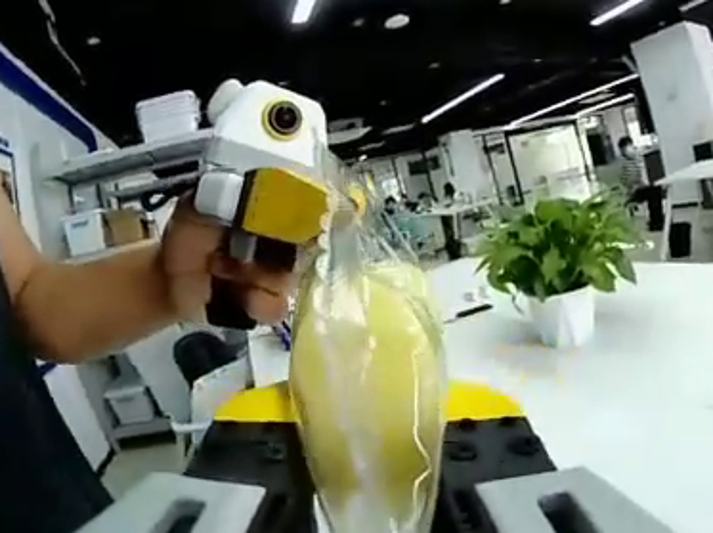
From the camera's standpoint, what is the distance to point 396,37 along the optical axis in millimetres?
3459

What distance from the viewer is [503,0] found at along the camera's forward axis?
2.90 metres

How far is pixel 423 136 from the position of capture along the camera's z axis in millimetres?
5721

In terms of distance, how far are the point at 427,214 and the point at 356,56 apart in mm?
2724

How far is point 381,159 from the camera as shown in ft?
19.30

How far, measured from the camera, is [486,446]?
7.9 cm

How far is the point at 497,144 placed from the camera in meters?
5.31

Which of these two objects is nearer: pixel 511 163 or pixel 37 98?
pixel 37 98

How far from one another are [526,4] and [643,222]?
2.70 metres

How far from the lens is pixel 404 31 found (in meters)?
3.36

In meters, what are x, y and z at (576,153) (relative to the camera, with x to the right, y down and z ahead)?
(3.018, -1.456, 4.766)

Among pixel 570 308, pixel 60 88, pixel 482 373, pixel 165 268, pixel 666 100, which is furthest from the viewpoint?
pixel 666 100

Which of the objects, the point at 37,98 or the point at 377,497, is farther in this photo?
the point at 37,98

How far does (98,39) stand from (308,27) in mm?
1804

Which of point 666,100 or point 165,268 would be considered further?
point 666,100

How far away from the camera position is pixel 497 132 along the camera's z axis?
528.3 cm

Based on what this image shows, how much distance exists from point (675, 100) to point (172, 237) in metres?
5.87

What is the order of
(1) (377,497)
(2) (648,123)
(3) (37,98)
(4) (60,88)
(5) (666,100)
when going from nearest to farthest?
(1) (377,497) → (3) (37,98) → (4) (60,88) → (5) (666,100) → (2) (648,123)

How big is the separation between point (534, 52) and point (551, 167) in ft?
5.25

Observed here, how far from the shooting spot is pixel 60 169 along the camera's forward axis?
1.96m

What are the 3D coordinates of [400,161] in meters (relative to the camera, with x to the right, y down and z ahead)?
(0.661, -1.575, 5.882)

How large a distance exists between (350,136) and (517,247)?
5.13 m

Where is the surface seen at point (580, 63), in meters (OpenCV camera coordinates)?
(3.144, -2.721, 4.456)
